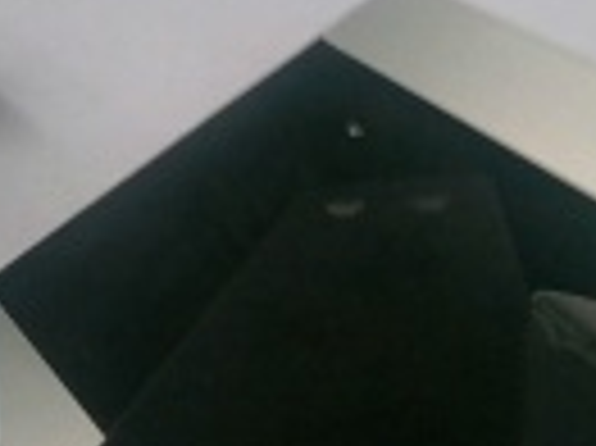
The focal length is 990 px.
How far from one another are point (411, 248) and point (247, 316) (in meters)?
0.04

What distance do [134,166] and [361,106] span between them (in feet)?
0.18

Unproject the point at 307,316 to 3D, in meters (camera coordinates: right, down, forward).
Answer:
(0.001, 0.019, 0.197)

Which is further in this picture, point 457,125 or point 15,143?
point 15,143

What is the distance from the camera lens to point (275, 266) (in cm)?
20.7

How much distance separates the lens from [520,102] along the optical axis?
0.23 m

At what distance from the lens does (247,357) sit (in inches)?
7.63

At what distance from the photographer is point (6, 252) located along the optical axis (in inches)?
9.09

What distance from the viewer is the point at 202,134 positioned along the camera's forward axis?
0.784ft

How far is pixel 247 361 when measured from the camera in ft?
0.63

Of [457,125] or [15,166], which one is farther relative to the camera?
[15,166]

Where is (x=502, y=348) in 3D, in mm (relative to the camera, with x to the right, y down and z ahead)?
(36, 23, 184)

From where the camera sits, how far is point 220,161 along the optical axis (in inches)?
9.11

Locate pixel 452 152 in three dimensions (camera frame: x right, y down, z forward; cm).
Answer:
(3.2, -1.5, 21.8)

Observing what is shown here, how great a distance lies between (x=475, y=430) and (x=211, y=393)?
50 mm

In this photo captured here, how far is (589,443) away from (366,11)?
0.18 metres

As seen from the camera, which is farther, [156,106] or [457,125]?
[156,106]

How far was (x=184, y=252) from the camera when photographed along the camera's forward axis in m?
0.21

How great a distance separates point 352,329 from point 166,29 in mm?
119

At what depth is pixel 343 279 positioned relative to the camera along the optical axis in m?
0.20

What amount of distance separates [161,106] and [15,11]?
0.07m
